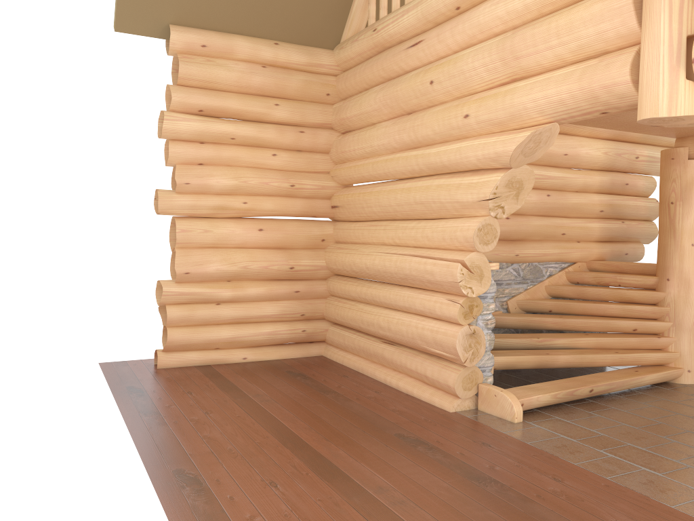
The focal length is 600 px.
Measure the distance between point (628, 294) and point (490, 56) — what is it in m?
3.95

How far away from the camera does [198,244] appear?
7932 millimetres

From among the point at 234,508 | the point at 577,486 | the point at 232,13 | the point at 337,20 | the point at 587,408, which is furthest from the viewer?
the point at 337,20

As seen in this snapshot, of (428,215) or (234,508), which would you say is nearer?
(234,508)

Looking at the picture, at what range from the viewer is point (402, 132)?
22.6ft

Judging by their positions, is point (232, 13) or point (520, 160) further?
point (232, 13)

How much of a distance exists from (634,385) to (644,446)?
192cm

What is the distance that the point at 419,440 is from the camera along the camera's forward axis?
5.23 m

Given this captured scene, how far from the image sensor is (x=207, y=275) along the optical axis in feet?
26.0

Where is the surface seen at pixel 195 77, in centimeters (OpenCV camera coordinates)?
(-194, -233, 768)

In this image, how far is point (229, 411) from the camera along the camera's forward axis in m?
5.99

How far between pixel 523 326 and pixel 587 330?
0.81m

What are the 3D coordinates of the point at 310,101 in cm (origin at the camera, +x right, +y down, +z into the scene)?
(-51, -225, 850)

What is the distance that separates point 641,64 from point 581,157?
14.3 feet

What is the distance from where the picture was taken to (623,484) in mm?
4386

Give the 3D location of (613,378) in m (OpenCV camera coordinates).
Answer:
(3.03, 1.33, 6.82)

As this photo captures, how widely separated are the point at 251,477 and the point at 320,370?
135 inches

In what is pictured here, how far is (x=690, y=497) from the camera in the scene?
418 cm

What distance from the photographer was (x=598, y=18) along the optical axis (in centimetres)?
449

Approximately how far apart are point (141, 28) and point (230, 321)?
12.8 feet

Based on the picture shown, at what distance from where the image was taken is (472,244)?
234 inches

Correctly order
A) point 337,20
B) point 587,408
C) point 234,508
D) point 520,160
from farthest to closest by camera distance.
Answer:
point 337,20 → point 587,408 → point 520,160 → point 234,508

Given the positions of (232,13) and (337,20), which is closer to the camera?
(232,13)
